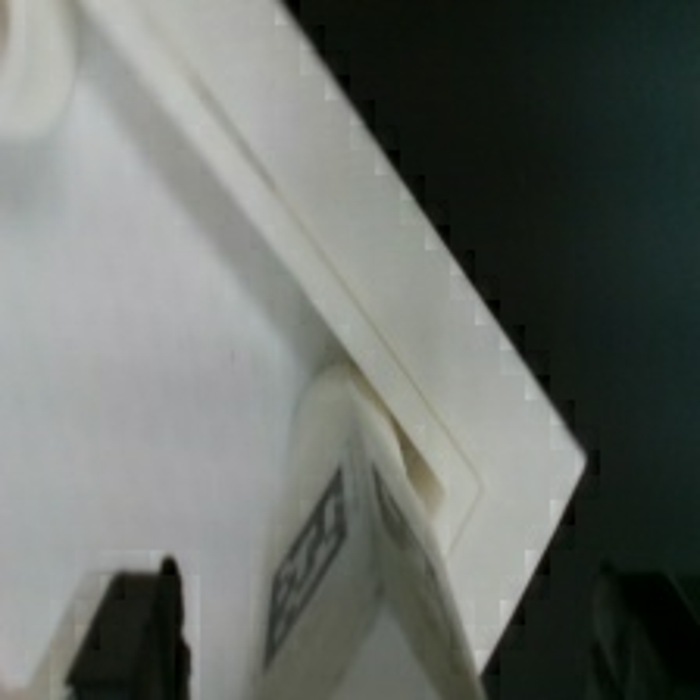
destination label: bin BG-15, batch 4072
- what depth is the leg at pixel (339, 551) at
Use a full sentence.
- The estimated depth of the leg at pixel (339, 551) from the camera is 0.082 metres.
- From where the camera is, is pixel (495, 101) the more distant one compared to pixel (348, 660)? (yes/no)
- Yes.
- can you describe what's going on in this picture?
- a white panel with a raised rim fills most of the view, and a white piece with printed black and white markers sits by its corner. another rounded white part is partly visible at the top left. dark gripper fingers show at the bottom, and the area beyond the panel is almost black.
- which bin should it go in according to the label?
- BG-15
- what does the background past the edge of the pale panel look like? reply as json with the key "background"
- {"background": "plain and very dark, almost black"}
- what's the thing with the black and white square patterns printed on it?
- a white piece with printed markers
